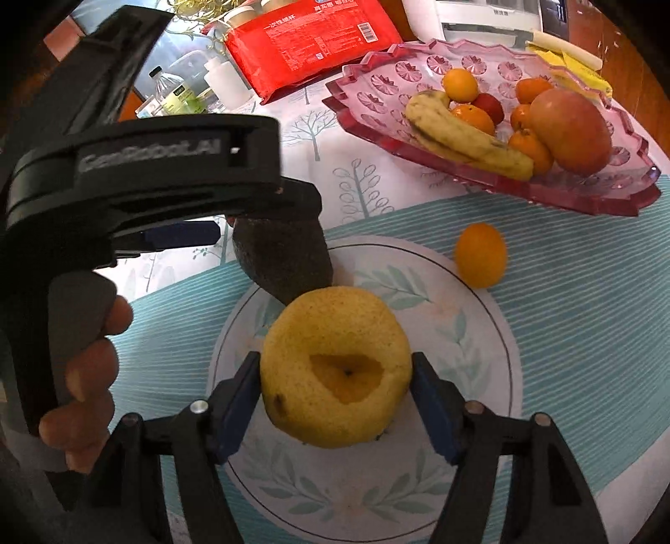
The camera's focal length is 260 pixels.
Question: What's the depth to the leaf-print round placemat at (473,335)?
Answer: About 12.5 cm.

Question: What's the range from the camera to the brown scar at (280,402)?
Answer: About 8.8 cm.

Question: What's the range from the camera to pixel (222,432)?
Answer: About 6.4 cm.

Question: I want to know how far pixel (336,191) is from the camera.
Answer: About 19.8 cm.

